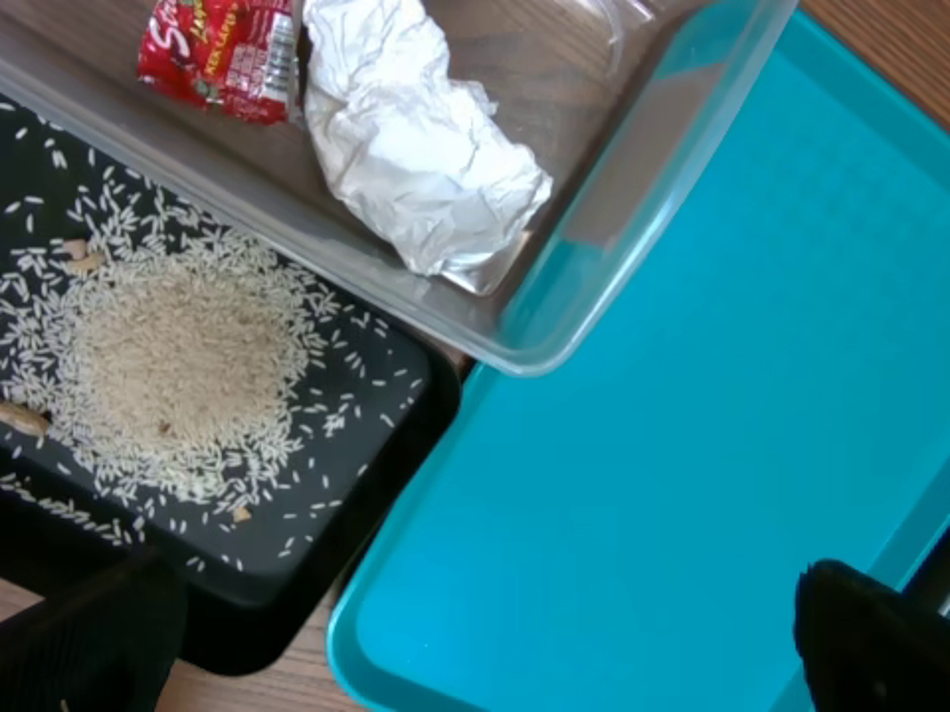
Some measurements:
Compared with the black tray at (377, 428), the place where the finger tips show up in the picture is lower.
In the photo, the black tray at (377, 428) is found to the left of the gripper.
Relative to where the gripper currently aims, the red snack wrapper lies 11.1 centimeters to the left and 7.1 centimeters up.
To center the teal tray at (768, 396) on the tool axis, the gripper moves 15.4 centimeters to the right and 10.5 centimeters down.
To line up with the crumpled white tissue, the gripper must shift left.
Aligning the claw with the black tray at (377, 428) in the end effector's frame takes 5.9 centimeters to the left and 10.1 centimeters down.
